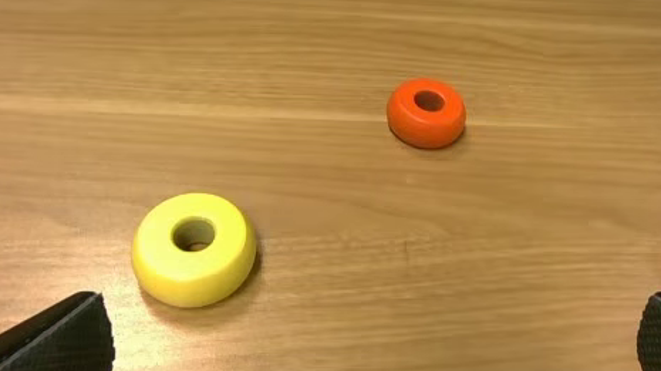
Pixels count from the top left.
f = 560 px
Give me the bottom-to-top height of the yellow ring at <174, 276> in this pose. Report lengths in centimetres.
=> Approximately 2.1 centimeters.
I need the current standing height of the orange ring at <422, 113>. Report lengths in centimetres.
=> Approximately 2.0 centimeters.
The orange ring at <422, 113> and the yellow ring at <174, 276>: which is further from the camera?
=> The orange ring.
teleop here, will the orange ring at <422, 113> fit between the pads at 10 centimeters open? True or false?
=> True.
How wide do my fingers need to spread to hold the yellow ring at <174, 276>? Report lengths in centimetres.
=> Approximately 4.6 centimeters.
